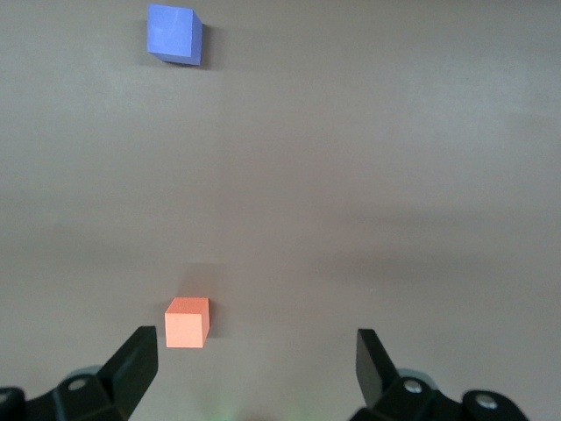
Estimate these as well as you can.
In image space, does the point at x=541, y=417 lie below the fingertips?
Yes.

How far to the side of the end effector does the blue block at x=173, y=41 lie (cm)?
13.4 cm to the left.

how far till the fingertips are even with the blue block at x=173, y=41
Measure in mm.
About 326 mm.

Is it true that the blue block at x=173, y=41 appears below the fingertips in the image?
No.

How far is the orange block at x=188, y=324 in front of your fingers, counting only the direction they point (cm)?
About 37.4 cm.

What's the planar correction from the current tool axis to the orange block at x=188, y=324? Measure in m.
0.141 m to the left / 0.168 m down.

